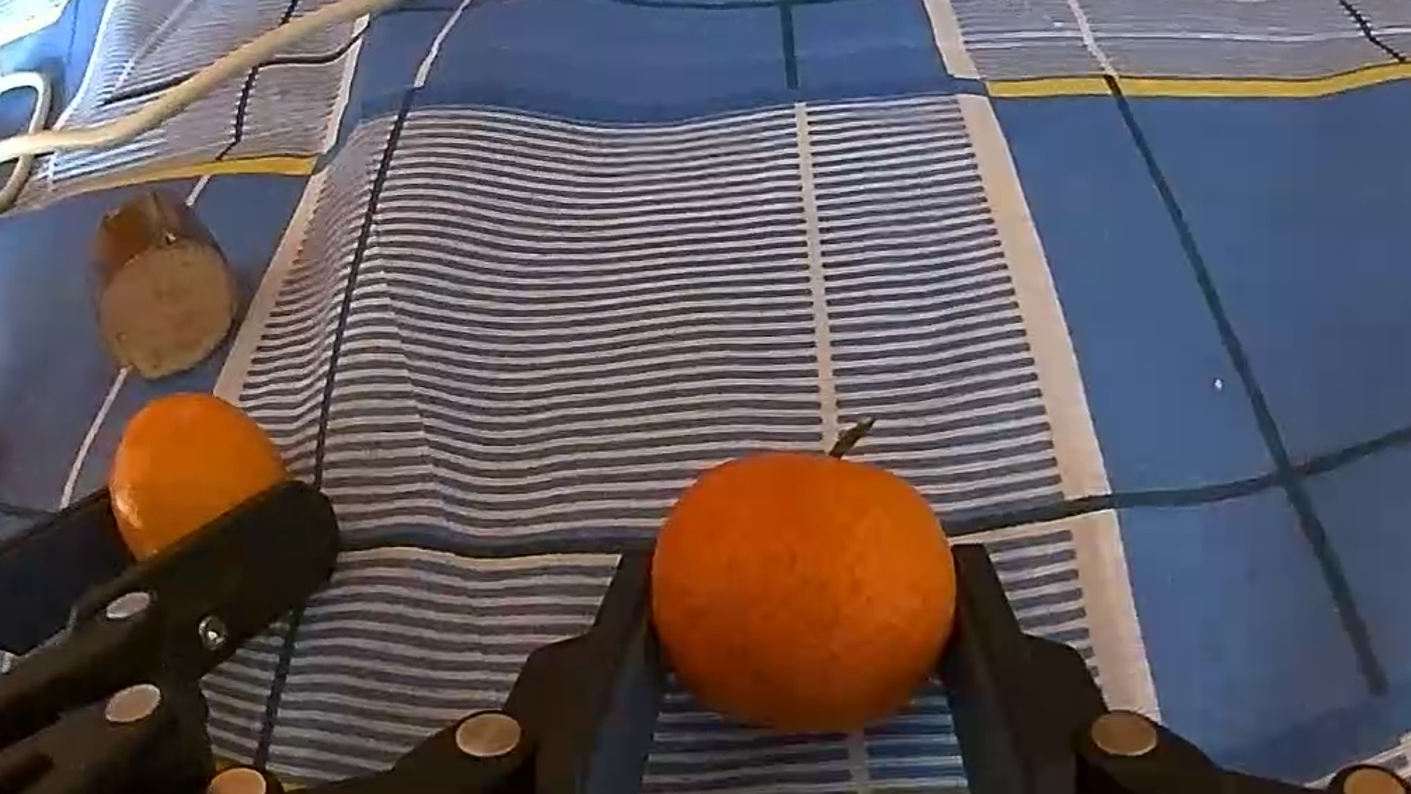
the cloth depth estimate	14.2 centimetres
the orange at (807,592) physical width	3.6 centimetres
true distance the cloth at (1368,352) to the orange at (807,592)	12.3 centimetres
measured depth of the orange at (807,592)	9.2 centimetres
